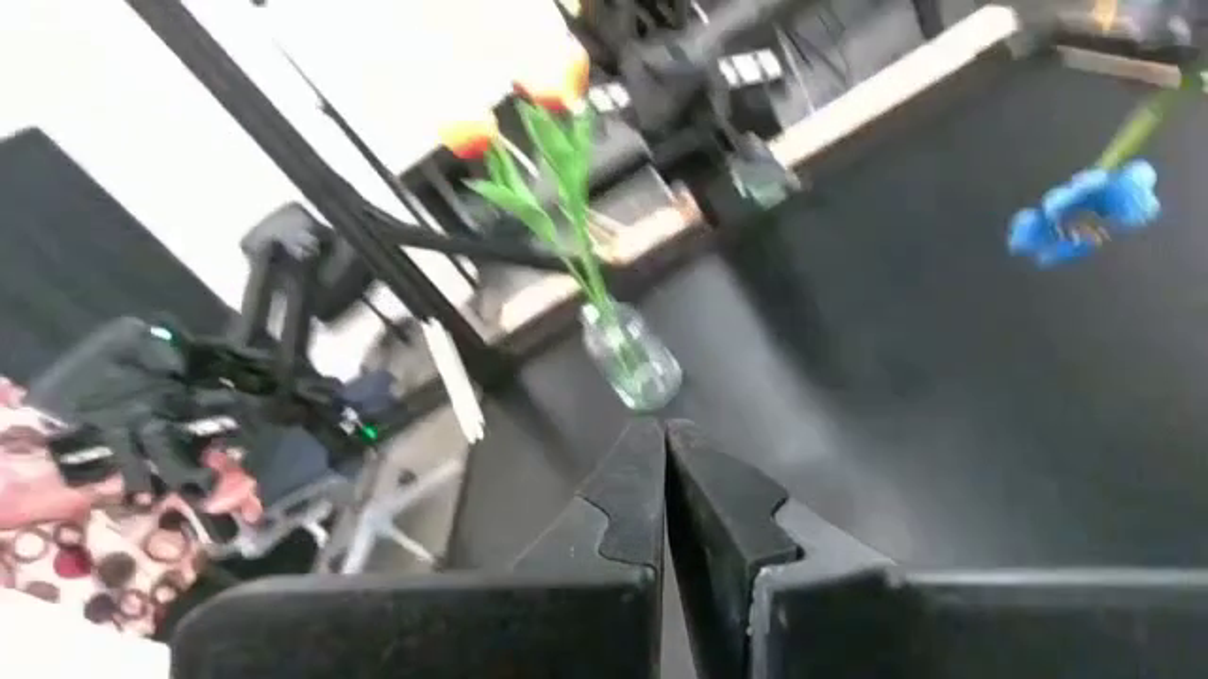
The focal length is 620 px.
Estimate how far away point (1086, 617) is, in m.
0.035
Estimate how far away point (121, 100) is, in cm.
257.8
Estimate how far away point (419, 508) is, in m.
2.007
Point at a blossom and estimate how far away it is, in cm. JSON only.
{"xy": [1101, 206], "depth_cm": 17.0}
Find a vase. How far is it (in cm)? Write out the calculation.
Pixel: (631, 355)
Opposite edges: (595, 305), (665, 403)
Span in pixels = sqrt((665 - 595)^2 + (403 - 305)^2) = 120 px
Real span ≈ 11.0 cm
Distance from the camera = focal length * real span / span in pixels = 620 * 11.0 / 120 = 56.8 cm
